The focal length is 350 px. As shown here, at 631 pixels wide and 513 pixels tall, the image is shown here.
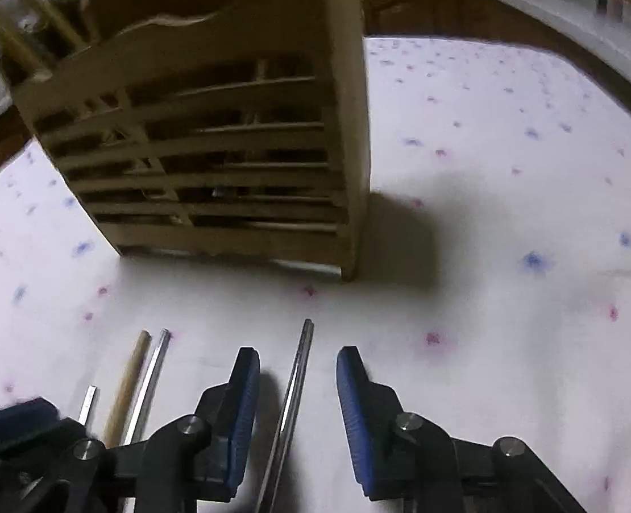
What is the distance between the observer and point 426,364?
4.75 inches

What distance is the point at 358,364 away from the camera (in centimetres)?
11.0

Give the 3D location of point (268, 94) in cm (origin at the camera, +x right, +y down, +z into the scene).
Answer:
(-1.3, -4.6, 9.2)

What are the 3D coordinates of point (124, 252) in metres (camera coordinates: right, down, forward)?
(-0.111, -0.003, 0.183)

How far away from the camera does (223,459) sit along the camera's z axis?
0.222 feet

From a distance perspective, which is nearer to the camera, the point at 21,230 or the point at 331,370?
the point at 331,370

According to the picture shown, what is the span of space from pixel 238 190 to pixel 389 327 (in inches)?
3.10

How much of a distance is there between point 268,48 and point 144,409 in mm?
136

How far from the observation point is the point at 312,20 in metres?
0.07

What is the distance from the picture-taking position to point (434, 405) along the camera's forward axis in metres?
0.11

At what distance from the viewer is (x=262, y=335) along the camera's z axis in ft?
0.45

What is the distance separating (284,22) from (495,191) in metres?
0.15

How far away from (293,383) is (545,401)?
0.317ft

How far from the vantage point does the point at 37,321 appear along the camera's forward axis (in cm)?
15.8

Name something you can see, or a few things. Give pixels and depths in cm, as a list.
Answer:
- slatted wooden utensil holder (230, 150): 11.2 cm
- metal chopstick (293, 406): 11.7 cm

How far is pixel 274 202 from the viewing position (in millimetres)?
128

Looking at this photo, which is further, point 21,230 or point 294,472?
point 21,230

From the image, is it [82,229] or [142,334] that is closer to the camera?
[142,334]
